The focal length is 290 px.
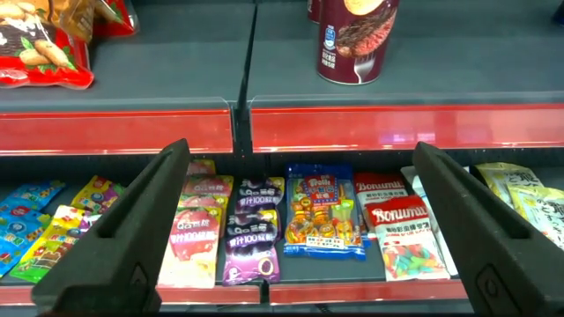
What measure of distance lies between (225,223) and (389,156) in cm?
43.9

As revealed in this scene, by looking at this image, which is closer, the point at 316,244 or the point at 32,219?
the point at 316,244

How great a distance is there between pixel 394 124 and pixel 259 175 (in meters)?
0.500

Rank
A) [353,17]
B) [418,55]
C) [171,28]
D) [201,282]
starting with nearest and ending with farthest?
[353,17], [418,55], [171,28], [201,282]

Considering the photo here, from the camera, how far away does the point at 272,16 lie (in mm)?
435

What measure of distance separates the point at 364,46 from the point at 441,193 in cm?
18.5

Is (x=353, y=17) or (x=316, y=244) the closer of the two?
(x=353, y=17)

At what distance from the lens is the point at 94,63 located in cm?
33.9

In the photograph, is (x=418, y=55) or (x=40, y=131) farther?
(x=418, y=55)

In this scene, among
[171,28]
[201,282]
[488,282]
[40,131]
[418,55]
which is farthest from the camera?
[201,282]

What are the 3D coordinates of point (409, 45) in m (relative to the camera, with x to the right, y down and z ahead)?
(0.158, -0.143, 0.349)

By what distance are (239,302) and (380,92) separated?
0.496 meters

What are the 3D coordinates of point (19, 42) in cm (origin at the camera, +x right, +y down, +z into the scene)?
(-25.6, -11.8, 28.3)

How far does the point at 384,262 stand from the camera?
58.1 centimetres

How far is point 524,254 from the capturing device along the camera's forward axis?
0.242 feet

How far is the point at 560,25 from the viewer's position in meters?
0.382

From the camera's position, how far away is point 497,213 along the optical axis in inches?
3.49

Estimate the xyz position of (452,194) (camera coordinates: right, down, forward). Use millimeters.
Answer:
(61, 11, 100)

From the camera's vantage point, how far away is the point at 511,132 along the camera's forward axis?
0.849 feet

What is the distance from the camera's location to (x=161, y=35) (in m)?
0.393

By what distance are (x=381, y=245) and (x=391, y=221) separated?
0.056 metres

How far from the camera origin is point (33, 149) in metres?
0.282

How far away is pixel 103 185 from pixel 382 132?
0.735 m
